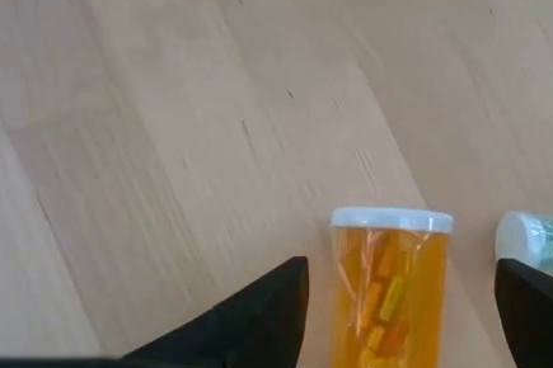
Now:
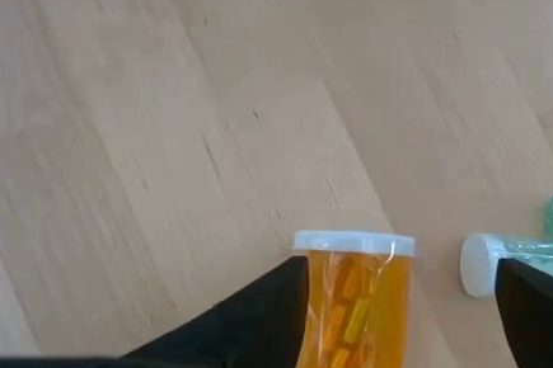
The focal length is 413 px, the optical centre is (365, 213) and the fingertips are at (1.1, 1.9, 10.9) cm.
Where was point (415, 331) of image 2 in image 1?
[451, 309]
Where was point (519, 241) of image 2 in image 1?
out of view
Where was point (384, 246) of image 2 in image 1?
[422, 223]
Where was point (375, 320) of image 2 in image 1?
[414, 296]
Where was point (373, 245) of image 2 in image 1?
[410, 222]
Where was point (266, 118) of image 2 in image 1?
[301, 98]
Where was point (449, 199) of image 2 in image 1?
[485, 177]
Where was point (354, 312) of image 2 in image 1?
[389, 290]
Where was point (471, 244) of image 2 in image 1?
[507, 222]
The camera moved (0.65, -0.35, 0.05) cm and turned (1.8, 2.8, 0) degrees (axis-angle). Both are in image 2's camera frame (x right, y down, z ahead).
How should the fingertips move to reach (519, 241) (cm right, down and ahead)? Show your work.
Match in image 1: out of view, so can't triangulate
Estimated depth ≈ 17.3 cm
Right of the camera = (x − centre x) × depth ÷ focal length = (519 − 365) × 17.3 ÷ 413 = 6.5 cm
Down from the camera = (y − centre y) × depth ÷ focal length = (241 − 213) × 17.3 ÷ 413 = 1.2 cm
Offset = (right, down, depth) − fingertips = (6.5, 1.2, 17.3) − (1.1, 1.9, 10.9) = (5.4, -0.7, 6.4) cm
Between the fingers? no
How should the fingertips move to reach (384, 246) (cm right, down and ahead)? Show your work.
Match in image 1: (422, 223)
Lens distortion: small
With the camera's turn undone = (422, 223) rotated by (-1.8, -2.8, 0) degrees = (402, 236)
Shift in x = 402 − 384 = 18 px
Pixels from centre = 402 − 365 = 37 px
Depth = (focal length × move right − pixels from centre × move ahead) ÷ shift = (413 × 0.65 − 37 × 0.05) ÷ 18 = (268.45 − 1.85) ÷ 18 = 266.6 ÷ 18 = 14.8 cm
Right of the camera = (x − centre x) × depth ÷ focal length = (384 − 365) × 14.8 ÷ 413 = 0.7 cm
Down from the camera = (y − centre y) × depth ÷ focal length = (246 − 213) × 14.8 ÷ 413 = 1.2 cm
Offset = (right, down, depth) − fingertips = (0.7, 1.2, 14.8) − (1.1, 1.9, 10.9) = (-0.4, -0.7, 3.9) cm
Between the fingers? no
